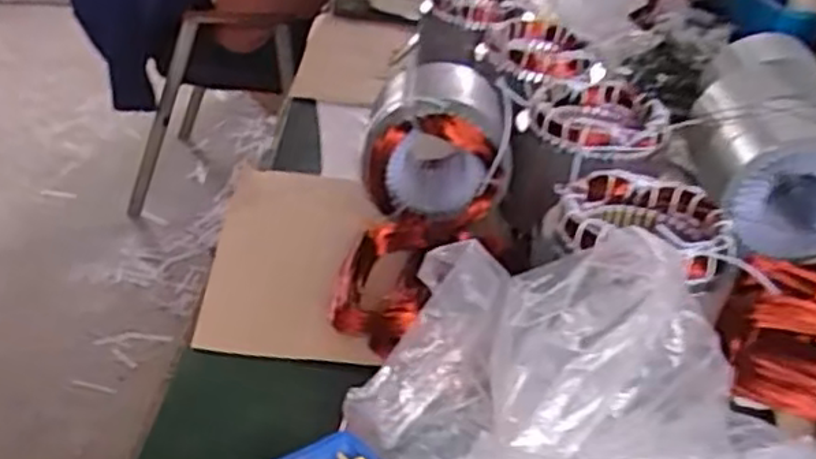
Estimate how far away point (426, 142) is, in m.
0.840
